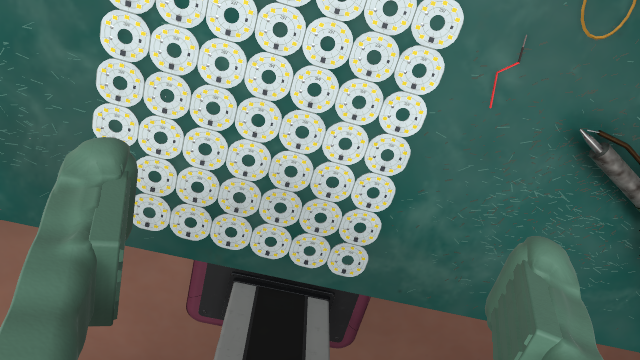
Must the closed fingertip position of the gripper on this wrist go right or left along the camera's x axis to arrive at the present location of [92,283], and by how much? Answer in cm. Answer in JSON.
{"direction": "left", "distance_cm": 4.4}

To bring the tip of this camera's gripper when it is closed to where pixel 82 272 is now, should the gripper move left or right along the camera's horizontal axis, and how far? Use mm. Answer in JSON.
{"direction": "left", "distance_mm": 43}

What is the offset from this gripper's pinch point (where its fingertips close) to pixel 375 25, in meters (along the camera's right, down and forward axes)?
(0.034, -0.111, 0.168)

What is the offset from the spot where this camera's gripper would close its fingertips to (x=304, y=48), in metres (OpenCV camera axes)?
(-0.011, -0.098, 0.174)

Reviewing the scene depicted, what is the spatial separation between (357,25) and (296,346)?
707 mm

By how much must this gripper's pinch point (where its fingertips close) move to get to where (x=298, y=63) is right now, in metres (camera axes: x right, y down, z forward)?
(-0.015, -0.090, 0.179)

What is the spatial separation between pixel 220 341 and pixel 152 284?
0.55 metres

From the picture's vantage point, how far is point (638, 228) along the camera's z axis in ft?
1.21

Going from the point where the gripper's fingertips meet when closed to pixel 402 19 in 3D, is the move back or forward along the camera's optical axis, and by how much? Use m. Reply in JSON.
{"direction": "forward", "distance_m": 0.166}

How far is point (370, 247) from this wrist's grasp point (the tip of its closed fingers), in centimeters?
24.7

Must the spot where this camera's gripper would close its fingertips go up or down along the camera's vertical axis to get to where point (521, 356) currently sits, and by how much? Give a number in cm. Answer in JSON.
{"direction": "down", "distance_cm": 2.3}

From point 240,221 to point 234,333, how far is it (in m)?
0.57

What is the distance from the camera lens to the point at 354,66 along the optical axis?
314 millimetres

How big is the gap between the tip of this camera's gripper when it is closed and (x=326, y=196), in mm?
219

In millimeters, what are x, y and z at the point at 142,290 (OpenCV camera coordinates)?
(-488, 304, 1335)

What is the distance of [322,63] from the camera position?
1.028 ft

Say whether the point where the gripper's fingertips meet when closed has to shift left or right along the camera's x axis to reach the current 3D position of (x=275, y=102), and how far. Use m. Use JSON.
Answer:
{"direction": "left", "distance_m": 0.031}

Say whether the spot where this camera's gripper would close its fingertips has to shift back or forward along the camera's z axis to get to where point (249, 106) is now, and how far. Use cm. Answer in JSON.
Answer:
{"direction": "forward", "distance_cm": 19.1}

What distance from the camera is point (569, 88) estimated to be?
321 mm

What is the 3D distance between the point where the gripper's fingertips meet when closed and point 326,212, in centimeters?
22.7
